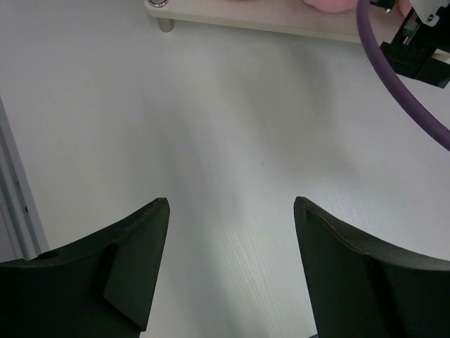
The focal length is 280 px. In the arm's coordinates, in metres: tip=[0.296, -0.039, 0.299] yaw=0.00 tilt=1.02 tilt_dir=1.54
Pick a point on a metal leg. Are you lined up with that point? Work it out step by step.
Metal leg: pixel (166, 24)
Going straight down, the gripper lands at: (224, 208)
Gap right in the picture ≈ -0.091 m
Gap up in the picture ≈ 0.286 m
Picture right, in the arm's axes = (cos(yaw), sin(yaw)) = (cos(0.00), sin(0.00)) = (1.000, 0.000)
Picture up, in the arm's axes = (-sin(yaw), cos(yaw)) = (0.000, 1.000)
Move = gap right * picture right + gap up * picture up = -0.091 * (1.000, 0.000) + 0.286 * (0.000, 1.000) = (-0.091, 0.286) m
Goal = tip + move = (0.296, -0.039) + (-0.091, 0.286) = (0.205, 0.247) m
Distance to move = sqrt((-0.091)^2 + 0.286^2) = 0.300 m
Lined up (within 0.02 m)? 0.300 >= 0.02, so no
